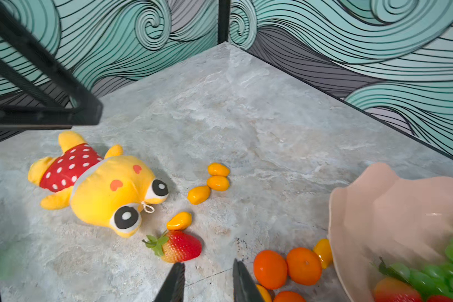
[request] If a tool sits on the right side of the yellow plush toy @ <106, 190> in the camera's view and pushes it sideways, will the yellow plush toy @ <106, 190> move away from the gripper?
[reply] Yes.
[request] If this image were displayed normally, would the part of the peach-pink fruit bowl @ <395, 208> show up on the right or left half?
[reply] Right.
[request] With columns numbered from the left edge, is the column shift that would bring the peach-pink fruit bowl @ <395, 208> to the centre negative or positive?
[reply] Negative.
